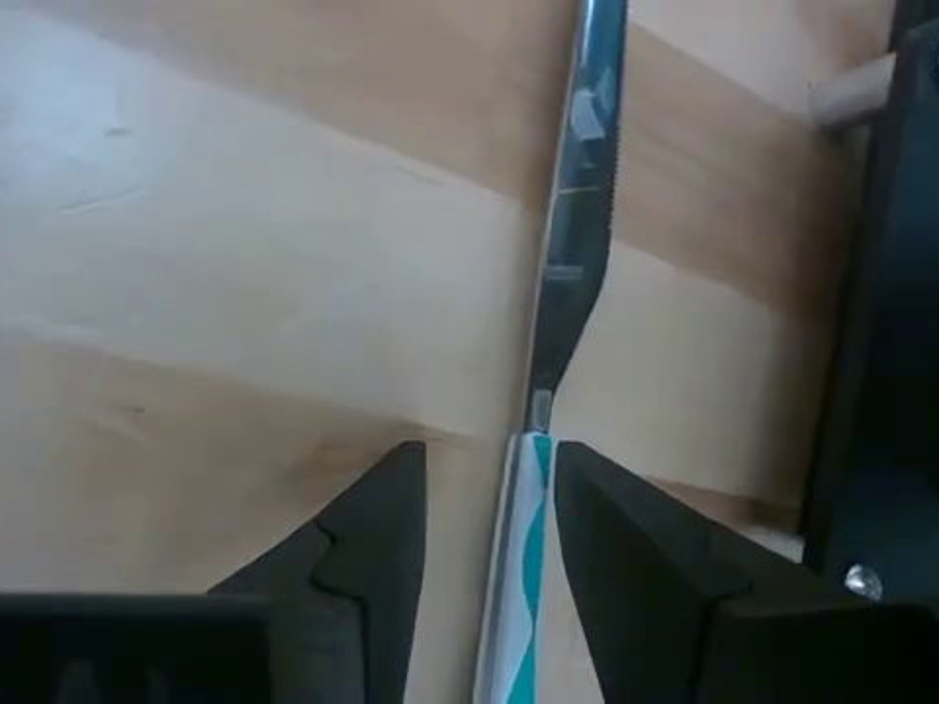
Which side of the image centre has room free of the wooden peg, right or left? Left
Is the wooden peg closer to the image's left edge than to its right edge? No
